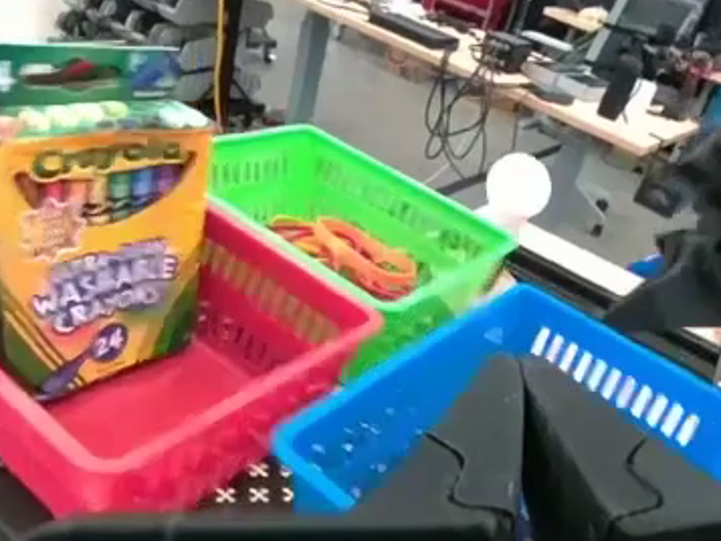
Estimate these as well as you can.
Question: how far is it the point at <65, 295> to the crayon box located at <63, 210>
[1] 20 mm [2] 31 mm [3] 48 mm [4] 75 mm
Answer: [2] 31 mm

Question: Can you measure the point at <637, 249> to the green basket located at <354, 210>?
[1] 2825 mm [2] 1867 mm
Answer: [1] 2825 mm

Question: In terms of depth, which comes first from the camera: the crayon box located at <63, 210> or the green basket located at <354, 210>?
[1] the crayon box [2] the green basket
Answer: [1] the crayon box

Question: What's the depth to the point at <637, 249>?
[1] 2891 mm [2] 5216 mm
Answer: [1] 2891 mm

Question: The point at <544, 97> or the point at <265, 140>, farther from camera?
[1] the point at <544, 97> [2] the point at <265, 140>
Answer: [1] the point at <544, 97>

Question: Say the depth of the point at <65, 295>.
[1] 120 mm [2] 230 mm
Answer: [2] 230 mm

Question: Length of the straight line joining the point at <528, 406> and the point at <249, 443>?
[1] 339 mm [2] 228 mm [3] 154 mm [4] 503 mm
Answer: [3] 154 mm

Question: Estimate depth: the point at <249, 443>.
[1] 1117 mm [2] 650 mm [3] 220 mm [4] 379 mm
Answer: [3] 220 mm

